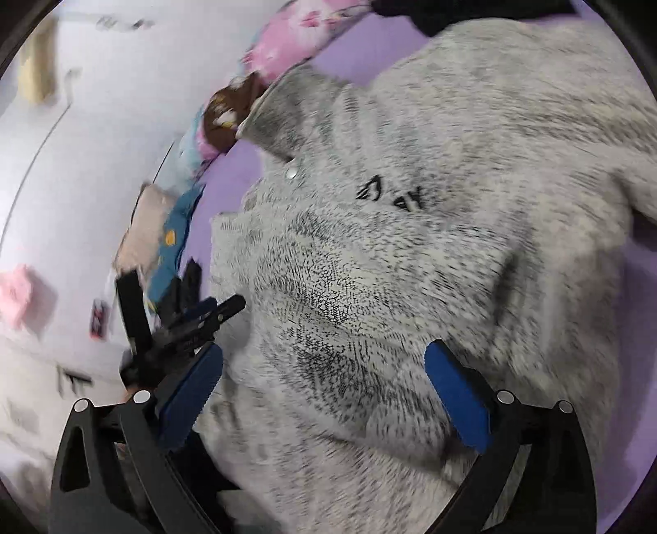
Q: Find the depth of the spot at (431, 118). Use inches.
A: 5.8
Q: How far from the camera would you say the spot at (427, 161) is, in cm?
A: 14.6
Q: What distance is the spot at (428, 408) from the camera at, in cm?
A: 10.5
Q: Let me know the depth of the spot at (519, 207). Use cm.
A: 8.9
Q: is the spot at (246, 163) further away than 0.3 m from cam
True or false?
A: true
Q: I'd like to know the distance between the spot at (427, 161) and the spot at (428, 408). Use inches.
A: 5.8
